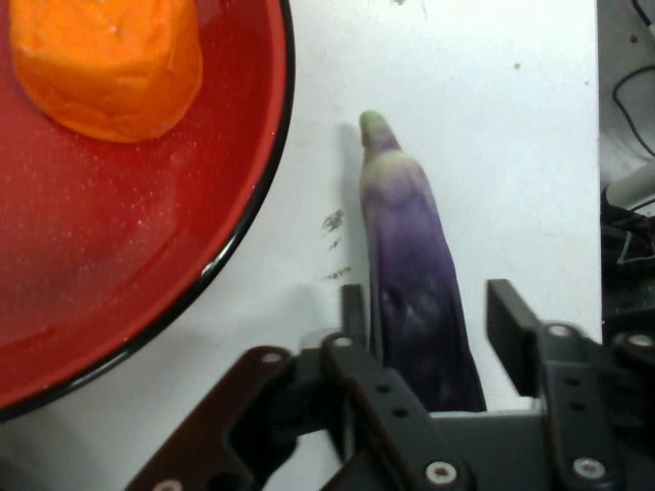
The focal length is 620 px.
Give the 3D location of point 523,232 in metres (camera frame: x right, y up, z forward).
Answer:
(0.076, 0.005, 0.242)

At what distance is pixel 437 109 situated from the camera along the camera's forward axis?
0.818 feet

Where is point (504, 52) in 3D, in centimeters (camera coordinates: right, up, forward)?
(7.3, 8.0, 25.9)

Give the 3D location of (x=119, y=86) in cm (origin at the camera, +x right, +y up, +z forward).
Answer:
(-6.6, 5.0, 19.6)

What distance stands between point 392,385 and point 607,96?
982 mm

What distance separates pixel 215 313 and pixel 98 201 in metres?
0.057

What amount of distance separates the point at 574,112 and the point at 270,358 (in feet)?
0.594

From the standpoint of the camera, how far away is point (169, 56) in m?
0.199

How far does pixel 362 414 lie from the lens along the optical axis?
0.374ft

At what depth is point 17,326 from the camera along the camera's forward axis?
20.2 centimetres

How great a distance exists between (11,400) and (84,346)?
24 millimetres

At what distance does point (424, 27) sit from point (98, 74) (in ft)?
0.438

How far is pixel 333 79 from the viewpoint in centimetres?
24.7

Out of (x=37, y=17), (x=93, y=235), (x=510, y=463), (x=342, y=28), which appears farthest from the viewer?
(x=342, y=28)

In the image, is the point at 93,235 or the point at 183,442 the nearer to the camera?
the point at 183,442

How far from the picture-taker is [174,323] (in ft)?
0.717

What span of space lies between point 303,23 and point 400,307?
0.128m

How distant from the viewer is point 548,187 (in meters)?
0.248

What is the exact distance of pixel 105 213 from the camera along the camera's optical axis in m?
0.219

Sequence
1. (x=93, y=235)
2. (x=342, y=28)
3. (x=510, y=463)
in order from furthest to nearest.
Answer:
(x=342, y=28) → (x=93, y=235) → (x=510, y=463)

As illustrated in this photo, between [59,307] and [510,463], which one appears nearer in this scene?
[510,463]

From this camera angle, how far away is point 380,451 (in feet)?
0.345

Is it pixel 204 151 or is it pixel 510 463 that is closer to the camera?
pixel 510 463
